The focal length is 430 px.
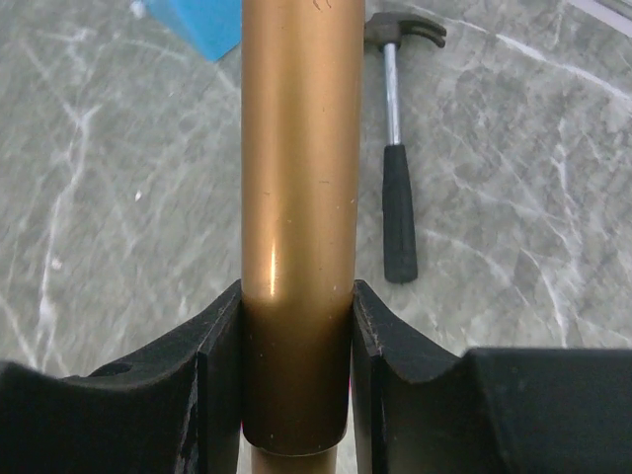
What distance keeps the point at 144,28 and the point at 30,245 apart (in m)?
0.18

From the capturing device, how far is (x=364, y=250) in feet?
0.85

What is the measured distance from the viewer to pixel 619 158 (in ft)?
0.78

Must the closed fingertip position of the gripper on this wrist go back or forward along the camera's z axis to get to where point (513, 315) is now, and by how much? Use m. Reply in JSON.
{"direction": "forward", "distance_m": 0.087}

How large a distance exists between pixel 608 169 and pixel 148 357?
0.26 metres

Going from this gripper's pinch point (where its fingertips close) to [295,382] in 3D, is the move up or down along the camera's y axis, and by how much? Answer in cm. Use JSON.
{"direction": "down", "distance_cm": 2.0}

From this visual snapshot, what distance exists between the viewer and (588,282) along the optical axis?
0.758 feet

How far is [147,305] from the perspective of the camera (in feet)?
0.93

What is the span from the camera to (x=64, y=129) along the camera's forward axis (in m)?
0.32

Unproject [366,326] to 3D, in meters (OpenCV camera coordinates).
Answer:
(0.012, 0.021, 0.099)

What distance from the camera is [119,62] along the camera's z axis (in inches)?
12.35

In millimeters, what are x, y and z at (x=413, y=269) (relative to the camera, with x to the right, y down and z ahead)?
(55, 18, 244)

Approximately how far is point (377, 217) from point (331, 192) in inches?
6.06

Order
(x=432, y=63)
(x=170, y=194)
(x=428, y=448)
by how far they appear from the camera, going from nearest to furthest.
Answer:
(x=428, y=448), (x=432, y=63), (x=170, y=194)

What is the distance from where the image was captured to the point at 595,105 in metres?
0.24

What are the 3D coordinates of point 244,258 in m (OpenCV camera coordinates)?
(-0.019, 0.006, 0.117)

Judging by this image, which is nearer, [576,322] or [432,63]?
[576,322]

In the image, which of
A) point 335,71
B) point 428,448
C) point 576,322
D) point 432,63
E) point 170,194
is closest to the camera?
point 428,448

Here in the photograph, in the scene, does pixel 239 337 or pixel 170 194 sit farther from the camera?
pixel 170 194

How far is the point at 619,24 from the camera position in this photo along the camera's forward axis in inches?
9.73

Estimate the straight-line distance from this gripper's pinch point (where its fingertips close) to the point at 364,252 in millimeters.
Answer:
114

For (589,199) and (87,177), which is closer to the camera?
(589,199)

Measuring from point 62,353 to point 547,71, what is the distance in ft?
1.18

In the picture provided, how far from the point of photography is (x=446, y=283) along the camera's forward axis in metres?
0.25

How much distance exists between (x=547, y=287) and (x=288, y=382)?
0.600ft

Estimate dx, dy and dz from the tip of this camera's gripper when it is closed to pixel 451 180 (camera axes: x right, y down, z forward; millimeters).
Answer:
(85, -52, 104)

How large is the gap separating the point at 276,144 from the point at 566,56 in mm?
230
